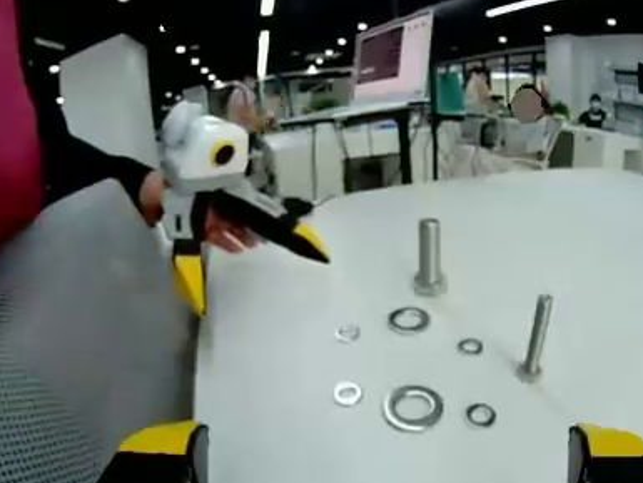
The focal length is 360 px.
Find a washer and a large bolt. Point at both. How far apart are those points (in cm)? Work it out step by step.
Washer: at (411, 391), depth: about 21.5 cm
Large bolt: at (430, 283), depth: about 31.3 cm
Offset across the image: about 7.2 cm
Depth offset = 31.3 - 21.5 = 9.8 cm
Total distance = sqrt(offset across the image^2 + depth offset^2) = sqrt(7.2^2 + 9.8^2) = 12.2 cm
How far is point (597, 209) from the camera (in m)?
0.52
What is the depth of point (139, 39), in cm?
307.2
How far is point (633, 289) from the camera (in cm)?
29.2
